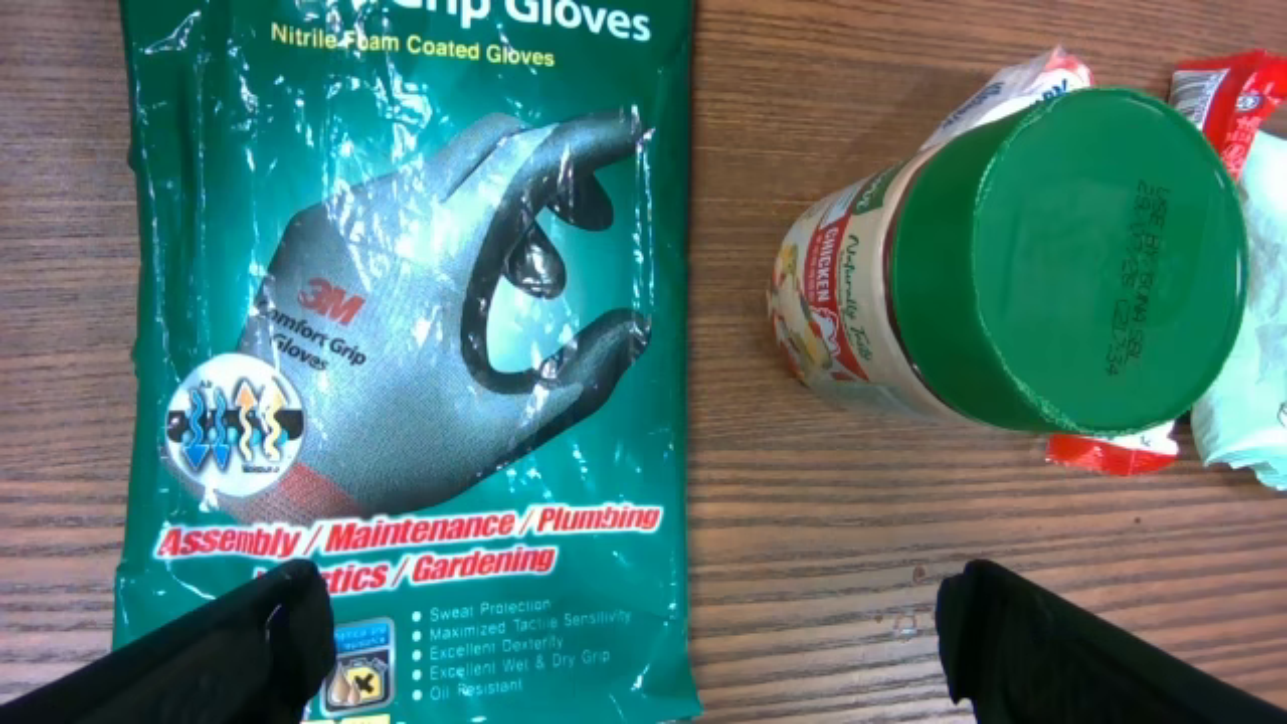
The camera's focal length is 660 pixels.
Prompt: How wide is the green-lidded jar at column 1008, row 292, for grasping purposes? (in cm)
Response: About 5.8 cm, judging by the image.

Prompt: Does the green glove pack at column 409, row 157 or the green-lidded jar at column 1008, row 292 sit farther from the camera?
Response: That would be the green glove pack.

